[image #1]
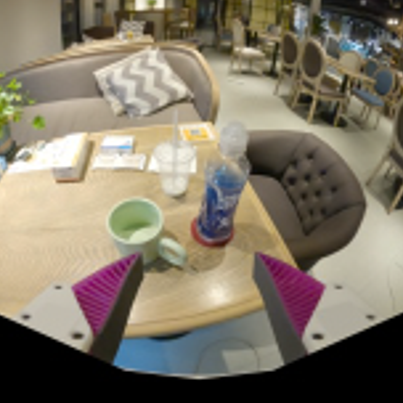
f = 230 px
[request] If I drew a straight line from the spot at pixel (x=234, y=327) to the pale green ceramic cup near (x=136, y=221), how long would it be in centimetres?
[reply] 80.5 cm
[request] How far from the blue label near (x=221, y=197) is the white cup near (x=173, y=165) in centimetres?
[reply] 16.6 cm
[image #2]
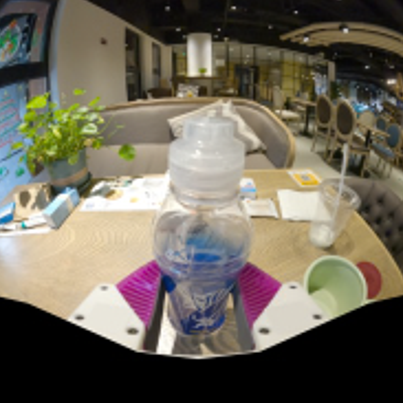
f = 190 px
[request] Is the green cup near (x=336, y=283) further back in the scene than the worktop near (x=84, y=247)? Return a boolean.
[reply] false
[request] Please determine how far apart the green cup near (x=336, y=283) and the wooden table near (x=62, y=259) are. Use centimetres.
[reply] 46.5 cm
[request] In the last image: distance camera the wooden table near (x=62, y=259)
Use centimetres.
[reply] 28.4 cm
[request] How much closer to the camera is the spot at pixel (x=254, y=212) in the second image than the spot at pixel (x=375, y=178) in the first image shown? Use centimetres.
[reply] 137.9 cm
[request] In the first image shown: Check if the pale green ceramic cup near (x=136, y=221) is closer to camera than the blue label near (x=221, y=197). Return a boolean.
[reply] false
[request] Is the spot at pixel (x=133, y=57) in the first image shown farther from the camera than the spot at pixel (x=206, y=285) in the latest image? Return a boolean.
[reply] true
